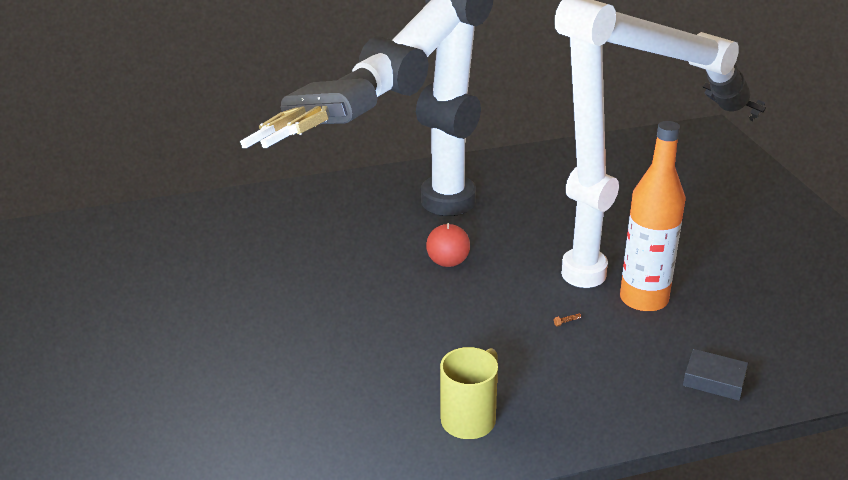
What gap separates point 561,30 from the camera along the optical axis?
1279 millimetres

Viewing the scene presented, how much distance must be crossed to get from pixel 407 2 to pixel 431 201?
2914 millimetres

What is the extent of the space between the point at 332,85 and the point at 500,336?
17.66 inches

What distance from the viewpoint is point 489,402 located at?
1243mm

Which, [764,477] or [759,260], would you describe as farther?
[764,477]

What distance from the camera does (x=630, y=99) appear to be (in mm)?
3562

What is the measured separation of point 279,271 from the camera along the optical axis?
62.34 inches

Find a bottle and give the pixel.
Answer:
[654, 227]

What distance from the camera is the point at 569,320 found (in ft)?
4.79

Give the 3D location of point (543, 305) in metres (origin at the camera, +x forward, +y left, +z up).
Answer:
(1.498, -0.187, -0.102)

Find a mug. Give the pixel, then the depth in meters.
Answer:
(469, 401), 1.227 meters

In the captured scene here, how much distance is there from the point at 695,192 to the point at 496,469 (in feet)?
2.57

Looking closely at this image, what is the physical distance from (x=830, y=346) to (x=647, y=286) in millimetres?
276

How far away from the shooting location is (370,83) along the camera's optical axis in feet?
4.58

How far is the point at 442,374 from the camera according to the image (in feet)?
4.05

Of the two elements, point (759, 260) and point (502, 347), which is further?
point (759, 260)

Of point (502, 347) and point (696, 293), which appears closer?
point (502, 347)

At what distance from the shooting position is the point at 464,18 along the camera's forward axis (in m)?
1.53

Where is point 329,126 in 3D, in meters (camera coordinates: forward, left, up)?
(3.417, 0.337, 0.404)
